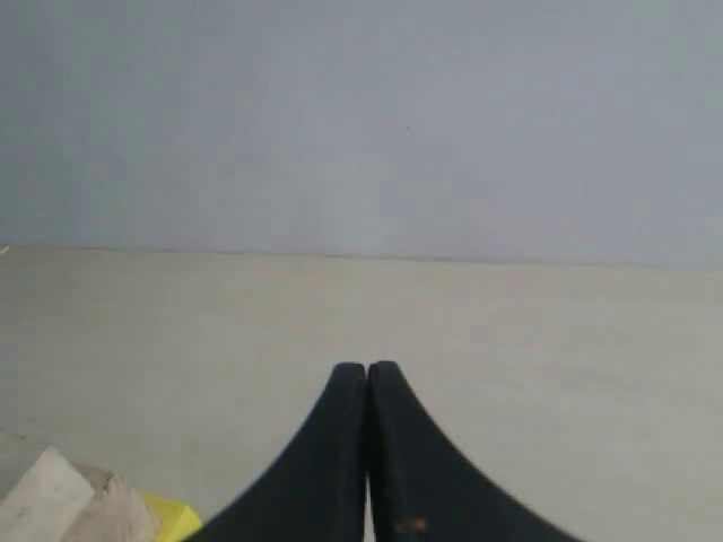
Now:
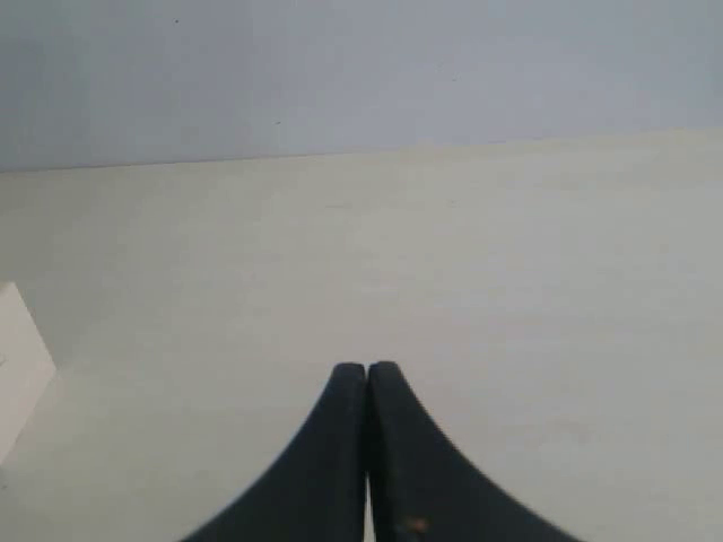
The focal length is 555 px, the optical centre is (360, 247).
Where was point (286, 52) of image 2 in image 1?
[546, 173]
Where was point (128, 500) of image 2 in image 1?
out of view
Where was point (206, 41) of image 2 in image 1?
[452, 163]
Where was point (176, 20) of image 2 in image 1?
[422, 145]
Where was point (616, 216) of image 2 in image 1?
out of view
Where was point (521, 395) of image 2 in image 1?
out of view
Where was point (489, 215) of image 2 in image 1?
out of view
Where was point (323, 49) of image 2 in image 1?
[596, 169]
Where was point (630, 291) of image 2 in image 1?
out of view
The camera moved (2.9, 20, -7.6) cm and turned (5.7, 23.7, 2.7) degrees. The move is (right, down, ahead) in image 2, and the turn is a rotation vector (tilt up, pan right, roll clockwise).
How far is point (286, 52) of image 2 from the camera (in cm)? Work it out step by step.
Match in image 1: (546, 173)
Lens distortion: small
Corrected for the turn = (546, 173) rotated by (-5.7, -23.7, -2.7) degrees = (307, 229)
Parallax in y = 229 − 52 = 177 px
Pixels from centre = 229 − 247 = -18 px
Depth = (focal length × move down − pixels from centre × move ahead) / parallax = (555 × 20 − (-18) × (-7.6)) / 177 = (11100 − 136.8) / 177 = 10963.2 / 177 = 61.9 cm
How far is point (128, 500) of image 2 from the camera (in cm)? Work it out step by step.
Match in image 1: out of view, so can't triangulate
Estimated depth ≈ 30.6 cm
